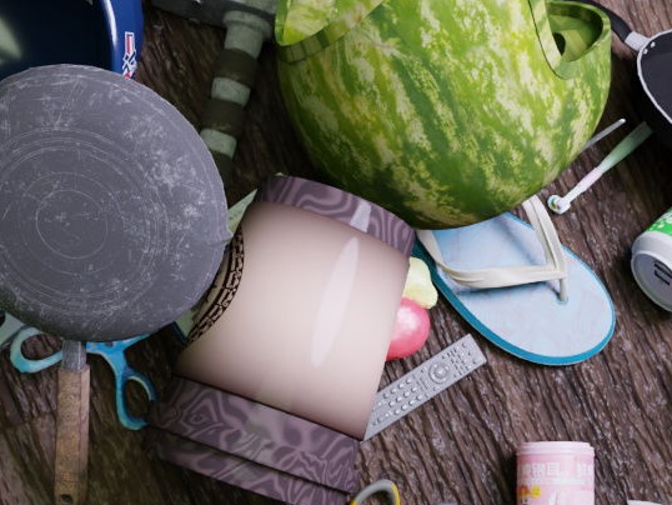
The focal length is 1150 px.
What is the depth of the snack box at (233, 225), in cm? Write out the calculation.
Edges: (249, 191), (178, 336)
Actual size ≈ 13.4 cm
Size in pixels = √((249 − 178)² + (336 − 191)²) = 161 px
Distance = focal length × actual size / size in pixels = 1150 × 13.4 / 161 = 95.7 cm
